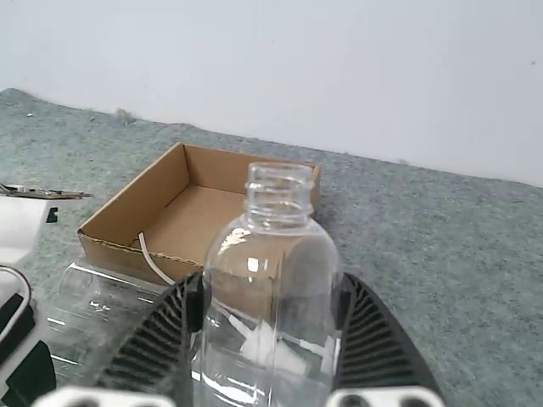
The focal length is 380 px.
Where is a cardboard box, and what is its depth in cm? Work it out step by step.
Pixel: (189, 194)
Endpoints: (115, 270), (246, 155)
Size in the image = √((246 − 115)² + (270 − 155)²) = 174 px
Real size ≈ 16.9 cm
Depth = focal length × real size ÷ size in the image = 380 × 16.9 ÷ 174 = 36.9 cm
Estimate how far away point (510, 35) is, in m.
0.36
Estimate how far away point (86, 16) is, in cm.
50.6
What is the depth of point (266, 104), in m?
0.49
